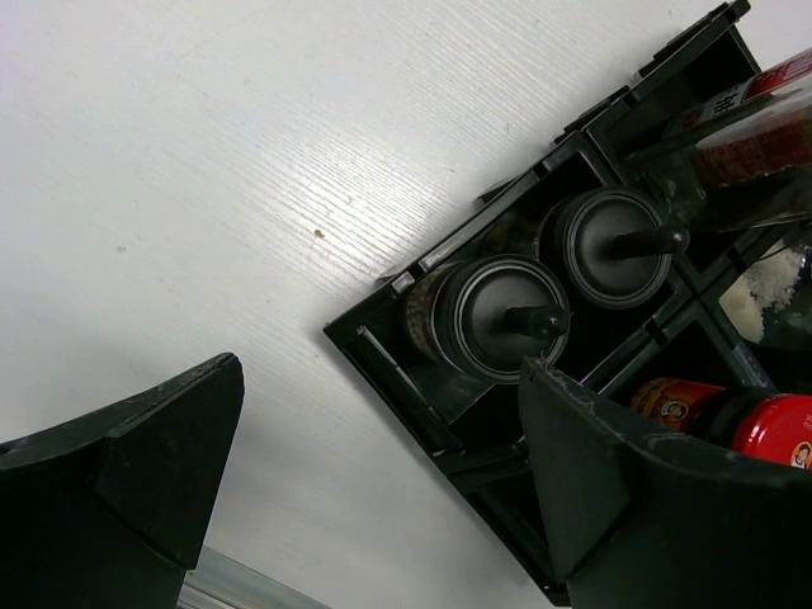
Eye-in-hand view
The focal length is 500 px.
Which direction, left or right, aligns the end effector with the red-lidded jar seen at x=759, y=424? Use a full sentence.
To center on the red-lidded jar seen at x=759, y=424, the arm must translate right.

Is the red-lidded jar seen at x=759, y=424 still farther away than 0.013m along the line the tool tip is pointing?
Yes

